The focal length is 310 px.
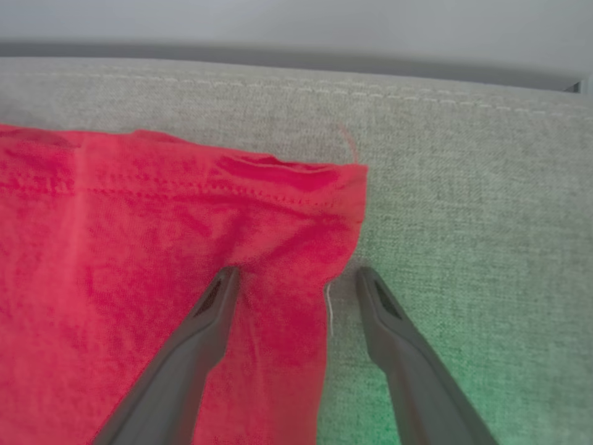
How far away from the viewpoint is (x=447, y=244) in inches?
4.77

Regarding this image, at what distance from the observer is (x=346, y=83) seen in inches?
5.21

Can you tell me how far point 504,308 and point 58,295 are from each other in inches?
6.78

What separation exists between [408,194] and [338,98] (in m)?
0.051

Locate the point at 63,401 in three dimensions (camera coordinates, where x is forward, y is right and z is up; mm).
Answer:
(107, -85, -66)

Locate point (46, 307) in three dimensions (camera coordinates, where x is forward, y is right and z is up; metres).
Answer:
(0.118, -0.100, -0.034)

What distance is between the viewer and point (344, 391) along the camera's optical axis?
0.119 meters

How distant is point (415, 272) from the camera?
0.120m

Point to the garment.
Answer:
(82, 279)

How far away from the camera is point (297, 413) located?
0.118m

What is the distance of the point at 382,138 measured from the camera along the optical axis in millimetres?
130

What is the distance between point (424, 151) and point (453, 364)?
0.276ft

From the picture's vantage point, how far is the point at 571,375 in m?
0.112

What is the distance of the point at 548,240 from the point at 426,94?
7.7 cm

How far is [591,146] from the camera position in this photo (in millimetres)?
125
